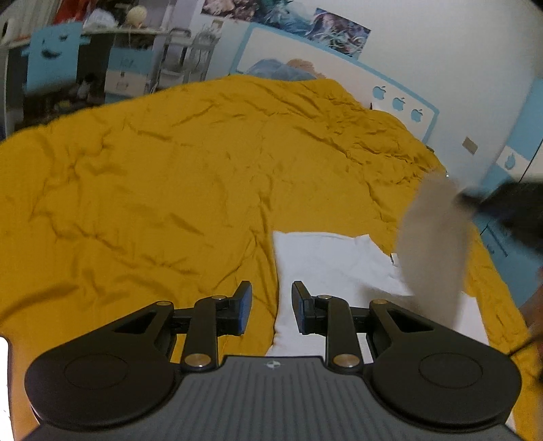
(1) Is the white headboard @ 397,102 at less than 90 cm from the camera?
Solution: No.
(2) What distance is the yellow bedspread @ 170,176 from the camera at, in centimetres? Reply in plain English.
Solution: From where the picture was taken, the yellow bedspread @ 170,176 is about 42.6 cm away.
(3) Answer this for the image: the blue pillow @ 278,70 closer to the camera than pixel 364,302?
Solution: No.
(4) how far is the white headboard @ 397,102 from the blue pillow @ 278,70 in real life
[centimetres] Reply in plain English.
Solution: In the real scene, the blue pillow @ 278,70 and the white headboard @ 397,102 are separated by 96.2 cm, point to point.
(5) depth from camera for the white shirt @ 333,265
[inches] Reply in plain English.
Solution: The white shirt @ 333,265 has a depth from the camera of 15.6 in.
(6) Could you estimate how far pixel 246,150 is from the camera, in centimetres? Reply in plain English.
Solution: From where the picture was taken, pixel 246,150 is about 63.5 cm away.
